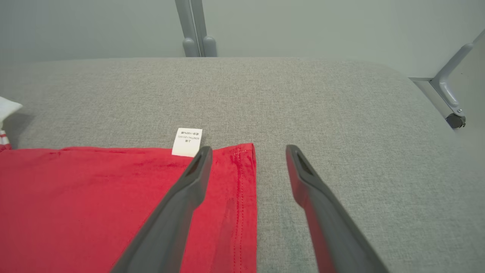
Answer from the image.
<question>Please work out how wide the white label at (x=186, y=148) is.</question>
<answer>27 millimeters or so.</answer>
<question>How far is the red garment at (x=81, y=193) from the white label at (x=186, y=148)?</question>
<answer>It's about 102 millimeters.</answer>
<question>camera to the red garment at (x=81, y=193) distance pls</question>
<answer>I'd estimate 166 millimeters.</answer>
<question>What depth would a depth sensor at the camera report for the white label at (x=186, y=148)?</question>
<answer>Depth: 189 millimeters.</answer>
